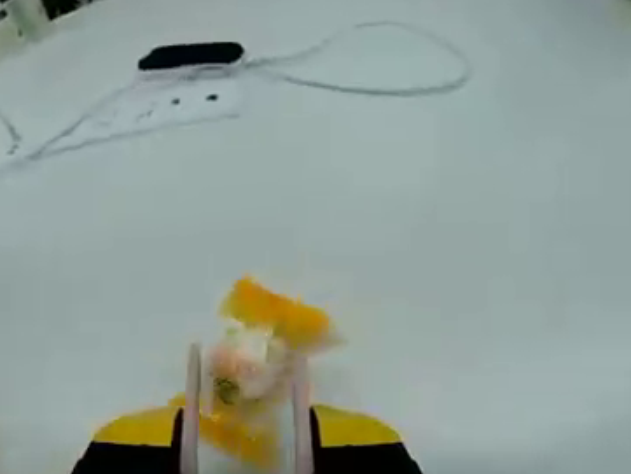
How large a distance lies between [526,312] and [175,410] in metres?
0.16

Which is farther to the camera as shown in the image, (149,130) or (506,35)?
(506,35)

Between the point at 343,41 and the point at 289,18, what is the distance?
0.307ft

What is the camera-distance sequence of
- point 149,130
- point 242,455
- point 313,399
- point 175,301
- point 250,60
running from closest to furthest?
point 242,455
point 313,399
point 175,301
point 149,130
point 250,60

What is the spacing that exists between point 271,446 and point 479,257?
0.441ft

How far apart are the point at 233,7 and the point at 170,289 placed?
1.354 feet

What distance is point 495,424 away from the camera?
133mm

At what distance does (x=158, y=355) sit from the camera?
15.9 centimetres

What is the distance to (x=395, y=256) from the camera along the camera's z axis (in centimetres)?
18.5

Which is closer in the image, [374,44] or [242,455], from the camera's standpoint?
[242,455]

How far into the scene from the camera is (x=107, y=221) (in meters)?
0.21

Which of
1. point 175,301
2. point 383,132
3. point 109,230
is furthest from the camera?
point 383,132

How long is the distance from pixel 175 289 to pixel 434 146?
0.594 ft

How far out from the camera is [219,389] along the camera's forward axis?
0.12m

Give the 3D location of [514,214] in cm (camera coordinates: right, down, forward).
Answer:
(11.8, -1.3, 19.5)

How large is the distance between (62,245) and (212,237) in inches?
4.30

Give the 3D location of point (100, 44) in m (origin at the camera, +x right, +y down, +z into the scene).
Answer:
(-0.298, -0.285, 0.416)

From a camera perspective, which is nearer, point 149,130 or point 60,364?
point 60,364

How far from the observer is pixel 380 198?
207 mm

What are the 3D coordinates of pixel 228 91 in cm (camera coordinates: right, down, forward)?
(-6.9, -12.1, 28.4)

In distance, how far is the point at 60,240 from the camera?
0.20m

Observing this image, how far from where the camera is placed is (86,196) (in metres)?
0.23

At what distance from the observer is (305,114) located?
0.26 metres
